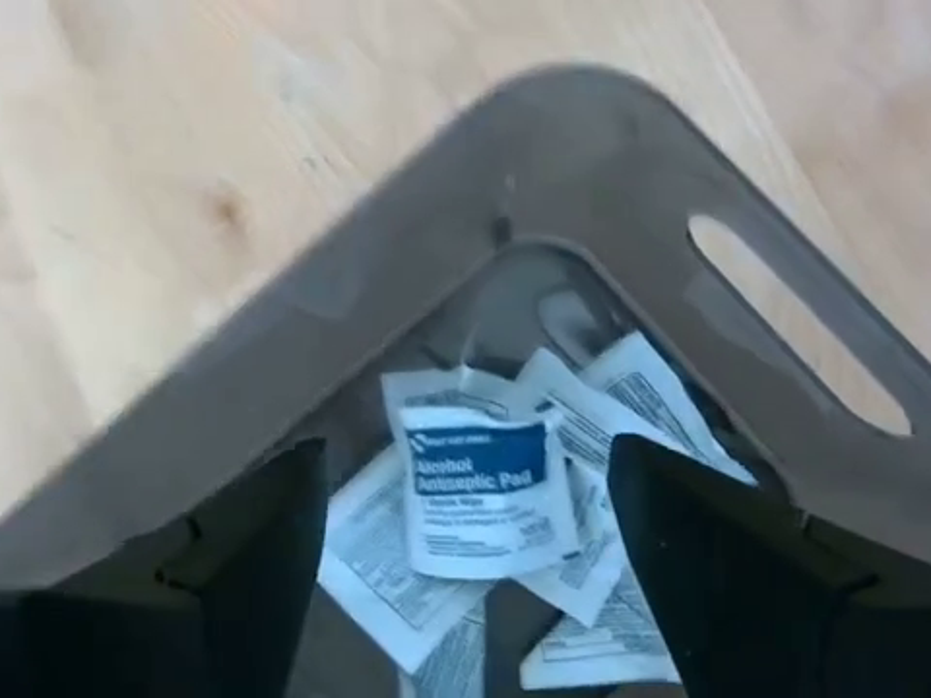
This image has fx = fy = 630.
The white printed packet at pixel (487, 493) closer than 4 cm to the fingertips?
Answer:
no
